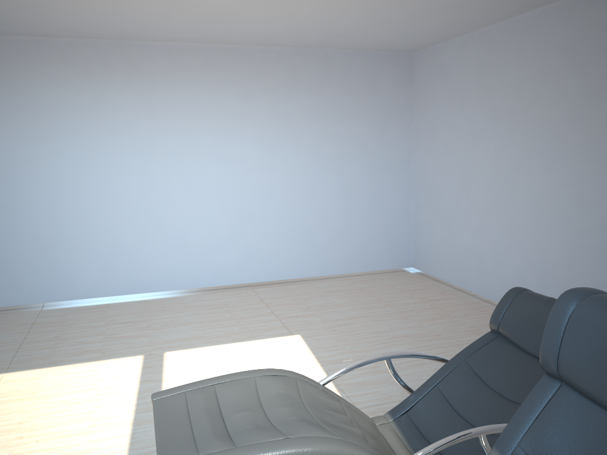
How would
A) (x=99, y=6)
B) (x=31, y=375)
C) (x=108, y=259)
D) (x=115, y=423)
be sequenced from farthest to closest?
(x=108, y=259) → (x=99, y=6) → (x=31, y=375) → (x=115, y=423)

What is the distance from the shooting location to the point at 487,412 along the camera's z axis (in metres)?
2.36

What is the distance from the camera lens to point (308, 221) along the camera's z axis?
678 cm

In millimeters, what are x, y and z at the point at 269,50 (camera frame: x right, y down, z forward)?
(-411, -2139, 6335)

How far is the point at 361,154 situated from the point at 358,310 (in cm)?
226

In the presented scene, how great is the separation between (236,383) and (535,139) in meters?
3.94

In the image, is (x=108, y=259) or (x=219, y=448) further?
(x=108, y=259)

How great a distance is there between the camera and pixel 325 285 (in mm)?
6634

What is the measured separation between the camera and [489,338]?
2742 mm

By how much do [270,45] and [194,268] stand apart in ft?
9.30

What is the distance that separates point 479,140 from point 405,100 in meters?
1.55

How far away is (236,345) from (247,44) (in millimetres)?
3553

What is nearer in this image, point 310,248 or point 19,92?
point 19,92

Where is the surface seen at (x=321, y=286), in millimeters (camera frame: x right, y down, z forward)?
(226, 738, 6580)

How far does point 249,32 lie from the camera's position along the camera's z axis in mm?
5575

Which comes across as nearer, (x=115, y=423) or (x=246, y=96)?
(x=115, y=423)

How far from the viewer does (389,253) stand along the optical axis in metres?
7.21

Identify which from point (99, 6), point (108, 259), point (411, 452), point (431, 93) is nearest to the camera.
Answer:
point (411, 452)

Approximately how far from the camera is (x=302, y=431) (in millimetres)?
1884

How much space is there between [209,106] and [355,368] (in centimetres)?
440

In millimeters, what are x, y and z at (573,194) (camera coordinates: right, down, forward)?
(2343, -291, 4562)

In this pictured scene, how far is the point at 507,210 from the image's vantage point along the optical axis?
212 inches

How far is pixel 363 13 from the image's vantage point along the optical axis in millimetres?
4880
